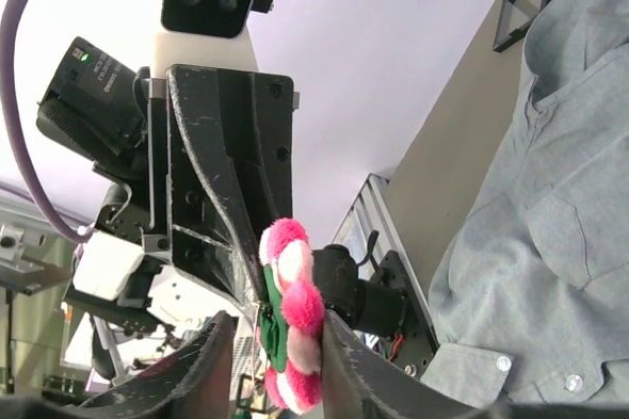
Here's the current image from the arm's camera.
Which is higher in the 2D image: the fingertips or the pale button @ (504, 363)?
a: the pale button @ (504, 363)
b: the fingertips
b
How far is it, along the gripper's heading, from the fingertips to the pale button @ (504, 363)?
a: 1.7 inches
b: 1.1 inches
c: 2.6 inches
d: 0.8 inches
c
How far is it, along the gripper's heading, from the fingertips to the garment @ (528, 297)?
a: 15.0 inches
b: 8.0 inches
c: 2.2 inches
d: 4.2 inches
d
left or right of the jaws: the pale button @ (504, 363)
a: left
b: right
b
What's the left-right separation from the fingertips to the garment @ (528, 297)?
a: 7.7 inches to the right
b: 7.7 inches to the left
a
